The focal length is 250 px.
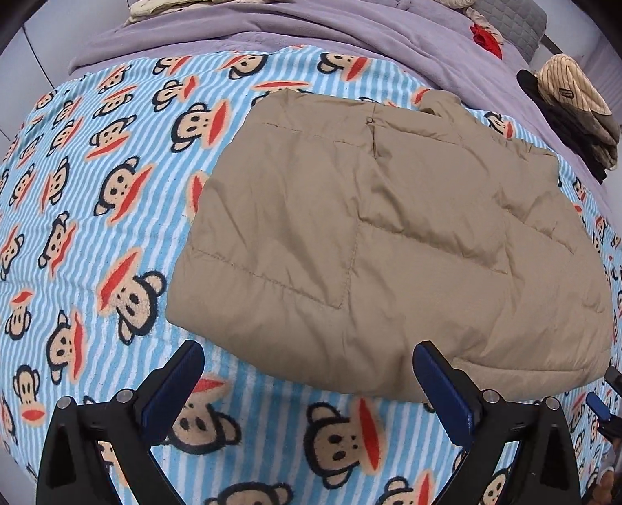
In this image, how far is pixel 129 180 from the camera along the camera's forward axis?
0.677 feet

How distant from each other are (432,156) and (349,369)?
0.540 feet

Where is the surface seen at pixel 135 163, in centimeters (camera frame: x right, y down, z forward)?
(-19.1, -10.1, 21.4)

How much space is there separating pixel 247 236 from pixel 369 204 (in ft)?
0.255

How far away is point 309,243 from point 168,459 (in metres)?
0.206

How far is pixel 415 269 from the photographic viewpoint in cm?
14.2

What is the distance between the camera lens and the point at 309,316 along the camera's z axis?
139 millimetres

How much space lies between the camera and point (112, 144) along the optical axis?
22.2 centimetres

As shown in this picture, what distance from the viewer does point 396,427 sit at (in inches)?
6.52

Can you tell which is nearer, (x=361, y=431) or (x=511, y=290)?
(x=511, y=290)

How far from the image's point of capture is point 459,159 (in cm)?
17.1

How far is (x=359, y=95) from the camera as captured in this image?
28.0 cm

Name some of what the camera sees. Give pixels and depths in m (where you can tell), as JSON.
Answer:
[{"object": "tan quilted jacket", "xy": [387, 244], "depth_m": 0.149}, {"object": "blue striped monkey-print blanket", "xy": [81, 195]}]

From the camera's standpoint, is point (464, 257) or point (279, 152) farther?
point (279, 152)

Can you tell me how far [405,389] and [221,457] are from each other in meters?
0.148

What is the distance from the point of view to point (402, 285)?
0.457 ft

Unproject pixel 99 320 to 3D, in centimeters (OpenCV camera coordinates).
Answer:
(-19.6, 5.9, 16.5)
